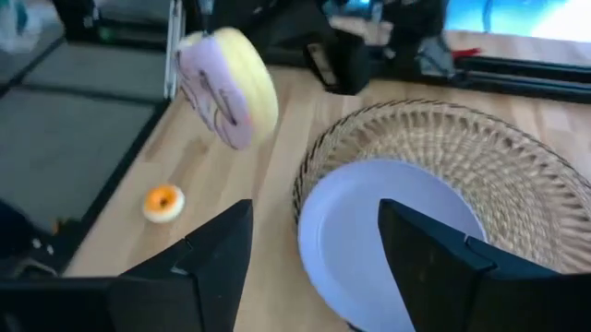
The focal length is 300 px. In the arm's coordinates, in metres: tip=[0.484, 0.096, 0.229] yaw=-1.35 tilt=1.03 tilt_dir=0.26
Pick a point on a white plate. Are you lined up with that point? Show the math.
White plate: pixel (342, 249)
Going straight down, the gripper lands at: (319, 329)
Error right in the image ≈ 0.028 m
Error up in the image ≈ 0.078 m
Image right, in the arm's axes = (cos(yaw), sin(yaw)) = (cos(-1.35), sin(-1.35)) = (0.219, -0.976)
Image up, in the arm's axes = (-sin(yaw), cos(yaw)) = (0.976, 0.219)
Move = error right * image right + error up * image up = 0.028 * (0.219, -0.976) + 0.078 * (0.976, 0.219) = (0.082, -0.010) m
Goal = tip + move = (0.484, 0.096) + (0.082, -0.010) = (0.566, 0.086) m
Distance to move = sqrt(0.082^2 + (-0.010)^2) = 0.083 m
Lined up (within 0.02 m)? 0.083 >= 0.02, so no
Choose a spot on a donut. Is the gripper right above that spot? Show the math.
Donut: pixel (164, 197)
Going straight down, the gripper lands at: (319, 329)
Error right in the image ≈ -0.180 m
Error up in the image ≈ 0.138 m
Image right, in the arm's axes = (cos(yaw), sin(yaw)) = (cos(-1.35), sin(-1.35)) = (0.219, -0.976)
Image up, in the arm's axes = (-sin(yaw), cos(yaw)) = (0.976, 0.219)
Move = error right * image right + error up * image up = -0.180 * (0.219, -0.976) + 0.138 * (0.976, 0.219) = (0.095, 0.206) m
Goal = tip + move = (0.484, 0.096) + (0.095, 0.206) = (0.579, 0.302) m
Distance to move = sqrt(0.095^2 + 0.206^2) = 0.227 m
Lined up (within 0.02 m)? 0.227 >= 0.02, so no
